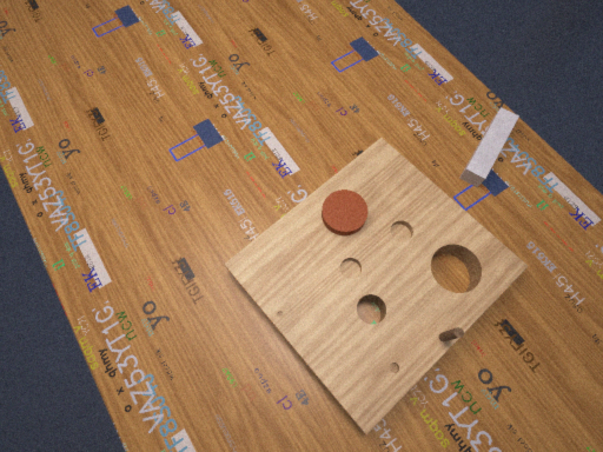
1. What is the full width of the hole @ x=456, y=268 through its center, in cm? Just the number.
4.6
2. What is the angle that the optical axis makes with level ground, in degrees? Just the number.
69
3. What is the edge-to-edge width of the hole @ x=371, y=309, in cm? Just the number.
2.6
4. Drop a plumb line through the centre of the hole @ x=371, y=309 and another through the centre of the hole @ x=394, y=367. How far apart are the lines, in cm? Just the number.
5.1
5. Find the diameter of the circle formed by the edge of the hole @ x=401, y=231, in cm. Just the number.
2.1
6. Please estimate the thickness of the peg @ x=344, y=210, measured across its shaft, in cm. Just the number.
4.3
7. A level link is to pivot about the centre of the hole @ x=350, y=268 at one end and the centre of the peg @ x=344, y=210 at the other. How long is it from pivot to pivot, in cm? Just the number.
5.3
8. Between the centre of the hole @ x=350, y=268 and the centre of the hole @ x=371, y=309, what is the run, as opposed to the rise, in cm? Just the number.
4.1
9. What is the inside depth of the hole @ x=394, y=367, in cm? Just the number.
0.7
